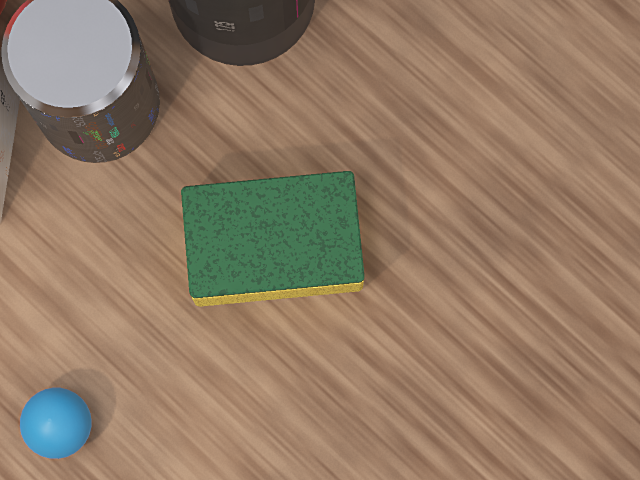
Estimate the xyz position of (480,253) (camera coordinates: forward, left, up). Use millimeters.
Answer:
(928, -94, -8)

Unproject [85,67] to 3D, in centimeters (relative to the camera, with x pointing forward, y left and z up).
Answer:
(83.6, 12.4, 9.1)

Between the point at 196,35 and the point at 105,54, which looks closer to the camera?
the point at 105,54

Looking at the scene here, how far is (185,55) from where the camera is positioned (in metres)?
0.951

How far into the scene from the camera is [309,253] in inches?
35.03

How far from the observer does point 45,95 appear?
83.3cm

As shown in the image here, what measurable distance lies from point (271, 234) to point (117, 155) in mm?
108

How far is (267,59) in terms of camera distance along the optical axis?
947mm

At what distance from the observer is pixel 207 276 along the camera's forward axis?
887 millimetres

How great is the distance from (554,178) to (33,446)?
339 mm

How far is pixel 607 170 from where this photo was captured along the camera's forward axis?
93.7cm

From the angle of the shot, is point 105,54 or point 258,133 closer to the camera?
point 105,54

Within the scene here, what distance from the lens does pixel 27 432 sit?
875 millimetres

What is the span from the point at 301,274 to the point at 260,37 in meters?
0.138

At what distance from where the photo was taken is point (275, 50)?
93.7cm

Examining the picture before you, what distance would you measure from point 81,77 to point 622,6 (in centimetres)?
33.7

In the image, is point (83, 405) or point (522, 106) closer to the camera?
point (83, 405)
